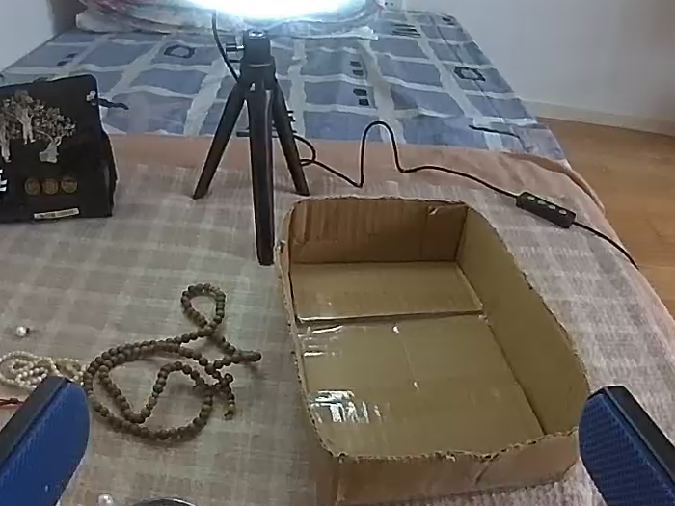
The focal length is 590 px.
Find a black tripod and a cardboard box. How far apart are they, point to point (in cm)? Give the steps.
Black tripod: at (256, 90), depth ≈ 51.6 cm
Cardboard box: at (439, 376), depth ≈ 40.6 cm
Offset across the image ≈ 26.6 cm
Depth offset = 51.6 - 40.6 = 11.0 cm
Straight-line distance = √(offset across the image² + depth offset²) = √(26.6² + 11.0²) = 28.8 cm
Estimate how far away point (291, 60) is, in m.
1.13
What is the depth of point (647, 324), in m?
0.47
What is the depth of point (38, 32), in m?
1.16
